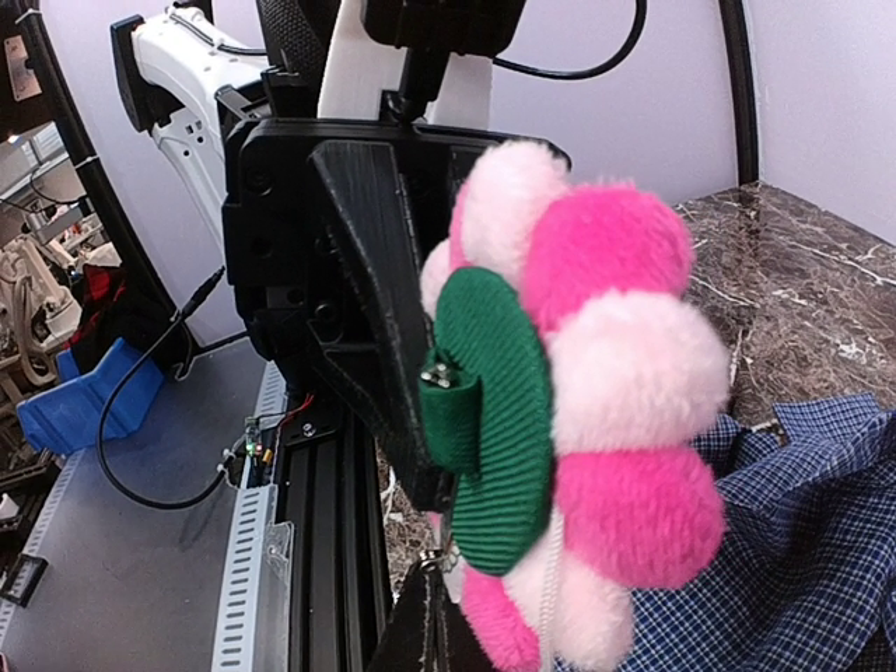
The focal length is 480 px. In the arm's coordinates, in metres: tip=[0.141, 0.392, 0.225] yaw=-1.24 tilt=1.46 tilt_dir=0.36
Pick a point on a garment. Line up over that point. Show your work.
Garment: pixel (798, 588)
Spot straight below the gripper: (437, 580)
Offset right in the image: about 0.145 m
Offset up in the image: about 0.023 m
Image right, in the arm's axes = (cos(yaw), sin(yaw)) = (cos(-1.24), sin(-1.24)) = (0.325, -0.946)
Image up, in the arm's axes = (-sin(yaw), cos(yaw)) = (0.946, 0.325)
Move = offset right * image right + offset up * image up = 0.145 * (0.325, -0.946) + 0.023 * (0.946, 0.325) = (0.069, -0.130) m
New position = tip + move = (0.141, 0.392) + (0.069, -0.130) = (0.210, 0.262) m
Length of the move = sqrt(0.069^2 + (-0.130)^2) = 0.147 m
Lined up before moving (within 0.02 m)? 0.147 >= 0.02, so no
